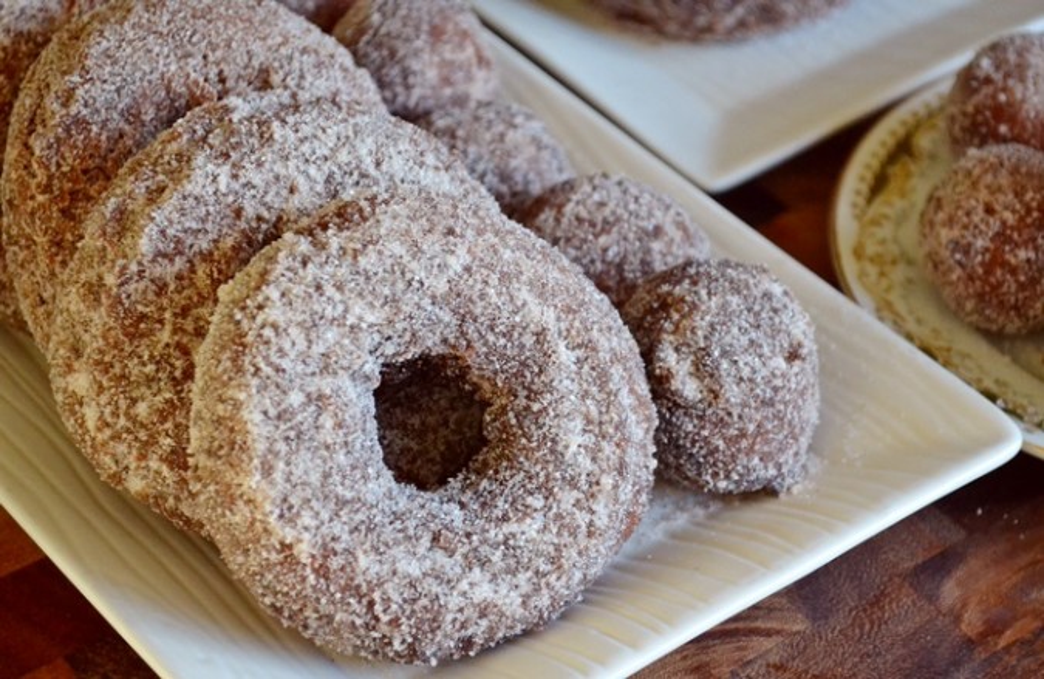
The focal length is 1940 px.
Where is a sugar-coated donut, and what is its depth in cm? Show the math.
Pixel: (331, 450)
Endpoints: (257, 255), (573, 599)
Apparent size = sqrt((573 - 257)**2 + (599 - 255)**2) = 467 px
Physical size ~ 8.2 cm
Depth = focal length * physical size / apparent size = 1940 * 8.2 / 467 = 34.1 cm
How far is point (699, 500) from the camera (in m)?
0.392
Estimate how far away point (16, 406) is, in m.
0.387
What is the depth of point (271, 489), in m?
0.328
